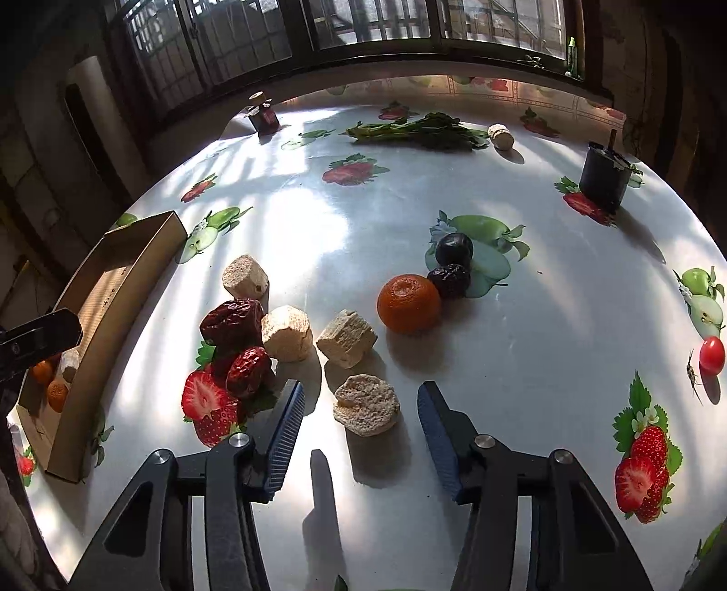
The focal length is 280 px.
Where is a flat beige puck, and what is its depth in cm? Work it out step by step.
Position in the image: (367, 409)
Opposite edges: (333, 405), (400, 405)
Size in pixels = 400 − 333 = 67 px
Physical size ≈ 2.8 cm
Depth = focal length × physical size ÷ size in pixels = 280 × 2.8 ÷ 67 = 11.7 cm
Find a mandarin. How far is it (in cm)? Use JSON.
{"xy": [409, 302], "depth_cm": 13.6}
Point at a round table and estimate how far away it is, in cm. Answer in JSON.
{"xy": [522, 363], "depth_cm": 13.0}
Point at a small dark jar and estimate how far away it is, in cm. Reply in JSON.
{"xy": [263, 116], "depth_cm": 46.2}
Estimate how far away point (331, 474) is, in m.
0.12
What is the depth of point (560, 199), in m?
0.21
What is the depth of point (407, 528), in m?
0.10
